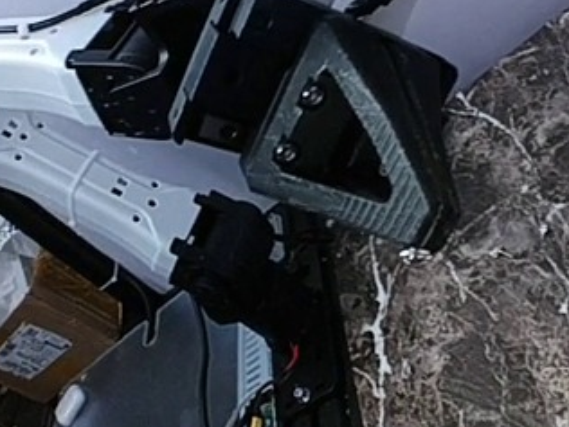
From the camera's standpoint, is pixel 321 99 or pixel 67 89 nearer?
pixel 321 99

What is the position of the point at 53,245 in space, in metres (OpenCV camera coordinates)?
(-0.290, 0.043, 0.739)

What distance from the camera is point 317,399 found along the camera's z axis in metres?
0.486

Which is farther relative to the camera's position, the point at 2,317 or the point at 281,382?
the point at 2,317

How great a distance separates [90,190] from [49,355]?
47.0 cm

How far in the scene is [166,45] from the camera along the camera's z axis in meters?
0.286

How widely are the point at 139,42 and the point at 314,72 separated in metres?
0.153

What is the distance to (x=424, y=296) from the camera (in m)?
0.482

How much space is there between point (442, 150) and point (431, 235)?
29 mm

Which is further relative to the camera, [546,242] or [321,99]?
[546,242]

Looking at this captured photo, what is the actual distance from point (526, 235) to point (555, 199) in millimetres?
36

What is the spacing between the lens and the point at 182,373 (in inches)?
26.45

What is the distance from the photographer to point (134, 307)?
82.7 centimetres

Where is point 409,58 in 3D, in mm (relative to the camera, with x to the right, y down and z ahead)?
(41, -52, 198)

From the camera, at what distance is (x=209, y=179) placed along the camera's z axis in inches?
25.20

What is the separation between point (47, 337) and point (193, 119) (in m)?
0.704

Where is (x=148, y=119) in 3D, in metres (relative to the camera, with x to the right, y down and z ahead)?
(-0.074, -0.050, 0.329)

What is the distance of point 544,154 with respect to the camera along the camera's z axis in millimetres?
473

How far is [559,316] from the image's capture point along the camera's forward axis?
0.376m

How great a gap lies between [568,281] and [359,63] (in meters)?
0.280

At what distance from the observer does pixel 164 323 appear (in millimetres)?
775

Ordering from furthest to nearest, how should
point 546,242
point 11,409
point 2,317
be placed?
point 11,409 → point 2,317 → point 546,242

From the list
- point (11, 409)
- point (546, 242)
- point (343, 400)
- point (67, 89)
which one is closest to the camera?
point (67, 89)
